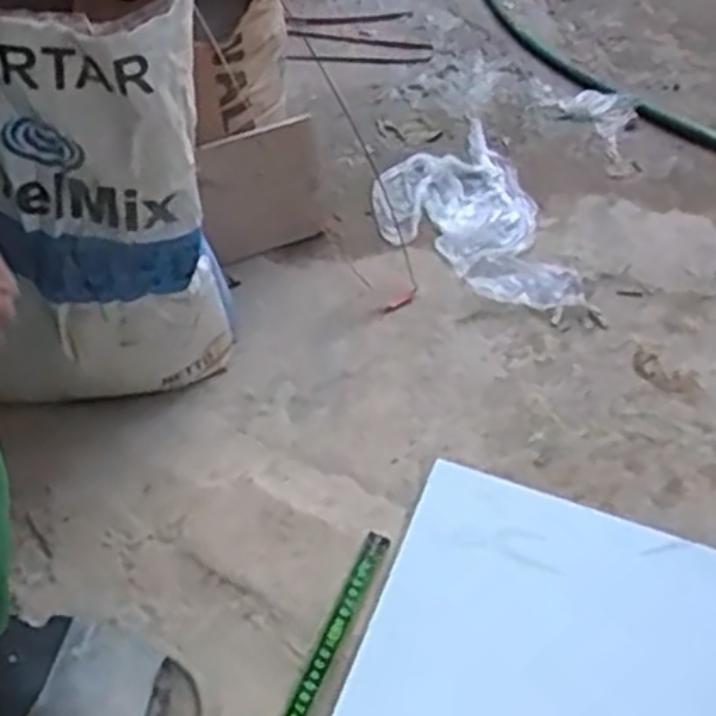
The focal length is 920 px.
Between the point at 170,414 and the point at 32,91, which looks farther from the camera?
the point at 170,414

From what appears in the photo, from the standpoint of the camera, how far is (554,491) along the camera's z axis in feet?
3.149

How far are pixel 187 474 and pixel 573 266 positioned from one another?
583 mm

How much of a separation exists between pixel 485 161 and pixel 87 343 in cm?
66.8

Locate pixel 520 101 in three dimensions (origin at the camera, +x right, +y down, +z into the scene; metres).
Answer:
(0.267, -0.422, 1.465)

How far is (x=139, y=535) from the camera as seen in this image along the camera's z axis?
956 millimetres

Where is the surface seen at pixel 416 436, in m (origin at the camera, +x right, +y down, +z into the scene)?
(0.066, 0.086, 1.036)

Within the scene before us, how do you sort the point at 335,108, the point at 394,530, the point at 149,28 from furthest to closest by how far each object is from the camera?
1. the point at 335,108
2. the point at 394,530
3. the point at 149,28

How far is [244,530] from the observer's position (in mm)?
958

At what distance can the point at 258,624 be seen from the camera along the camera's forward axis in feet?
2.982

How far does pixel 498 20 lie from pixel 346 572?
3.566ft

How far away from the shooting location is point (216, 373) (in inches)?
43.35

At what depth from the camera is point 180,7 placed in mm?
765

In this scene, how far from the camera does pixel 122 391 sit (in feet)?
3.398

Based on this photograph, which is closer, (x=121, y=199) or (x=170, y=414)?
(x=121, y=199)

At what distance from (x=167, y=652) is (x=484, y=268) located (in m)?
0.616

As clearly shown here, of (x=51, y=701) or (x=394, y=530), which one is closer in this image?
(x=51, y=701)

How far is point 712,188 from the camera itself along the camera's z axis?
53.35 inches

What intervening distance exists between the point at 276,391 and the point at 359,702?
0.371m

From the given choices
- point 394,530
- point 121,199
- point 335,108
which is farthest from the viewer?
point 335,108

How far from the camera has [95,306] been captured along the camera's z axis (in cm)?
92.0

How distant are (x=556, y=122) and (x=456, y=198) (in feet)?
0.811

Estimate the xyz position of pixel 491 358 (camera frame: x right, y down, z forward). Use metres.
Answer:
(0.163, -0.002, 1.118)
